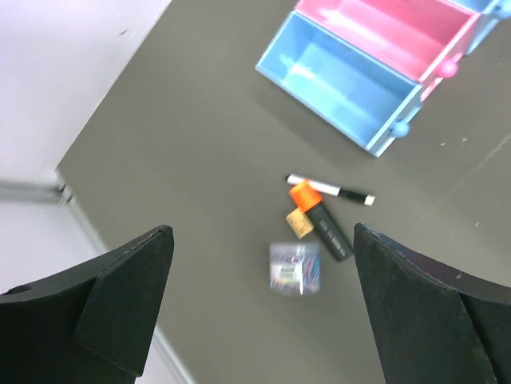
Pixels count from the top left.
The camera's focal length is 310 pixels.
**Question:** I'm about to grab the orange-capped black marker. How wide is it?
1) 2.1 in
2) 4.3 in
3) 0.5 in
4) 1.0 in
**Answer:** 4) 1.0 in

**Question:** Estimate the camera's range to the orange-capped black marker.
1) 25.5 in
2) 8.6 in
3) 5.0 in
4) 14.8 in
**Answer:** 4) 14.8 in

**Question:** How far away from the viewer does the pink bin near column 421, row 38 sit?
1) 6.1 in
2) 14.1 in
3) 4.0 in
4) 9.3 in
**Answer:** 2) 14.1 in

